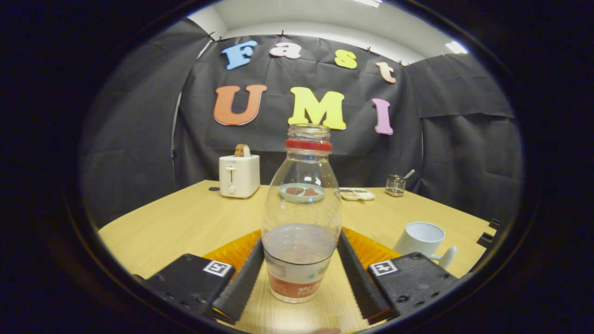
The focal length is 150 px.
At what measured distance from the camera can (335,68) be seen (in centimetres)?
80.7

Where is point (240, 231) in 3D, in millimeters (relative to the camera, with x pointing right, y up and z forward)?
(-131, -144, 288)

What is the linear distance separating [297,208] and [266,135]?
0.737 meters

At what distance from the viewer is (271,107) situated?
0.761m

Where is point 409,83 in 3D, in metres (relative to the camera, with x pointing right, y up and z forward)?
(1.039, 0.984, 0.915)

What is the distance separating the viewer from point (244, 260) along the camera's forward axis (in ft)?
0.279

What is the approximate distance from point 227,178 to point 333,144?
0.605 metres

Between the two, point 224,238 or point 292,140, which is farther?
point 224,238

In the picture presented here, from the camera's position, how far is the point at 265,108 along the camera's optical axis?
75.4 cm

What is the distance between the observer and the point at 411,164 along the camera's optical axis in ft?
3.164

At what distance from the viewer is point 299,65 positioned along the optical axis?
30.17 inches

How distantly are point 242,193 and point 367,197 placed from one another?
478mm

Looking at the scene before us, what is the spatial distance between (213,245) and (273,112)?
0.768m

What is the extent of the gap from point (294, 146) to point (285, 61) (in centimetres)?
105.9

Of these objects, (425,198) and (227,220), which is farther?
(425,198)

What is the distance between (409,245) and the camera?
0.490 feet

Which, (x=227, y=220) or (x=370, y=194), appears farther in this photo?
(x=370, y=194)

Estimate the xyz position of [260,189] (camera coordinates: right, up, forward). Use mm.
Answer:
(-170, -82, 616)

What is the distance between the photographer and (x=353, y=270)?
7.9 cm

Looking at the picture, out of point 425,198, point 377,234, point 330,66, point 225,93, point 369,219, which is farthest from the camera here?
point 330,66

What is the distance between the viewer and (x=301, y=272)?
98 millimetres

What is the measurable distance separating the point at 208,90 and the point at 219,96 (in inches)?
4.58

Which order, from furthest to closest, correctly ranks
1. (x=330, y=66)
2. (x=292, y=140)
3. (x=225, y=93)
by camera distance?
(x=330, y=66) > (x=225, y=93) > (x=292, y=140)
